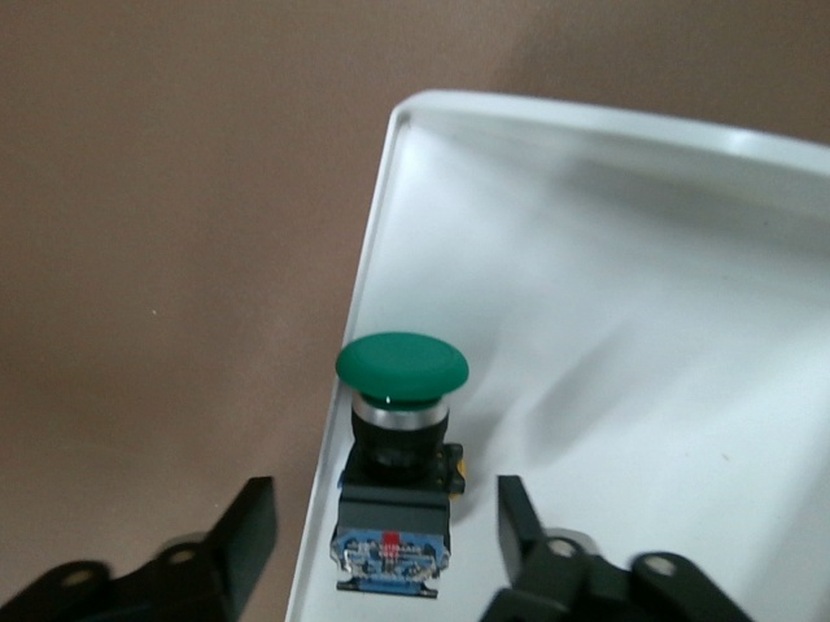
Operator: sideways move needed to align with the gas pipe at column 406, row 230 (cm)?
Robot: No gas pipe visible.
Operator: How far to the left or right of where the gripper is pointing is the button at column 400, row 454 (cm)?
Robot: Right 0.6 cm.
